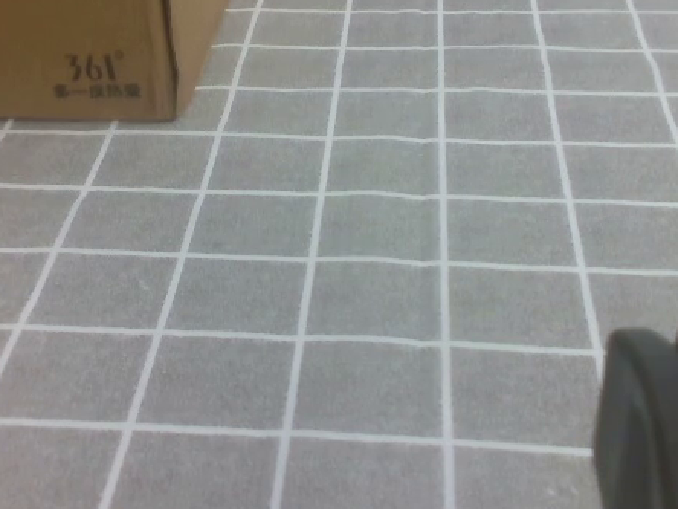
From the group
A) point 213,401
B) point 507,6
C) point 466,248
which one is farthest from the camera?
point 507,6

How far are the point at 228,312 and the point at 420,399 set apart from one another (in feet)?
0.24

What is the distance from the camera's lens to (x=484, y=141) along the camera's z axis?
391 millimetres

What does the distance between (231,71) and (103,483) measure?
9.07 inches

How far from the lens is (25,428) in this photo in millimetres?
282

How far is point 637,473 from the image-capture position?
0.10m

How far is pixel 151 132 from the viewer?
0.40 meters

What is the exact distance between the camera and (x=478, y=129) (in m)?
0.40

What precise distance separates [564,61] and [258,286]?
0.665 ft

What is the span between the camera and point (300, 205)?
36.0 centimetres

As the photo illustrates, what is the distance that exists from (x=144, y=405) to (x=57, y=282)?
70 mm

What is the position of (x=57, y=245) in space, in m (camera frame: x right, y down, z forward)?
(-0.107, -0.003, 0.345)

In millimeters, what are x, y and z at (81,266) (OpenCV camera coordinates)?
(-95, 4, 336)

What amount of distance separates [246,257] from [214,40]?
0.16 metres

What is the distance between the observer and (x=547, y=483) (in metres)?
0.27

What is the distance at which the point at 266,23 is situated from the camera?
18.62 inches

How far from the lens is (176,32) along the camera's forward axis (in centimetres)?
38.2

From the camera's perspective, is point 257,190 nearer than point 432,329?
No

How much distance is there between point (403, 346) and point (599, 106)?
0.17m

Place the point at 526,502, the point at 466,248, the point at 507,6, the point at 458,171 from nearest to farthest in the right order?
the point at 526,502 → the point at 466,248 → the point at 458,171 → the point at 507,6

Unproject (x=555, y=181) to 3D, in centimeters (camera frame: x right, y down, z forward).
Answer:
(8.6, -2.9, 37.0)

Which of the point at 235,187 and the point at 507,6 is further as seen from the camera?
the point at 507,6

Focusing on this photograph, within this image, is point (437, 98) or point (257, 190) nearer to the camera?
point (257, 190)
